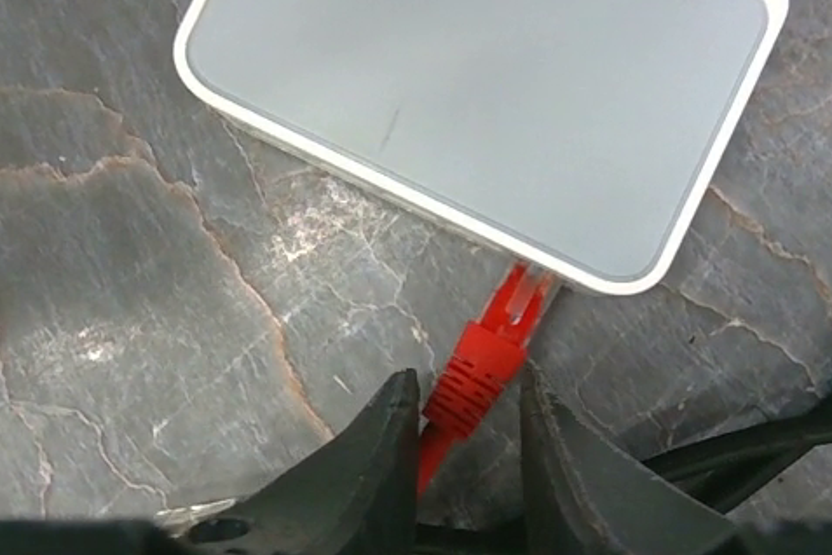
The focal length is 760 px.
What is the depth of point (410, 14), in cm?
14.3
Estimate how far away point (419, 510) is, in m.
0.164
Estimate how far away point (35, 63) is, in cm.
16.3
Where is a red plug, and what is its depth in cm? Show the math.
Location: (489, 358)
Opposite edges: (448, 362), (500, 391)
Size in the image = √((500 - 448)² + (391 - 362)²) = 60 px
Real size ≈ 1.2 cm
Depth = focal length · real size / size in the image = 760 · 1.2 / 60 = 15.2 cm
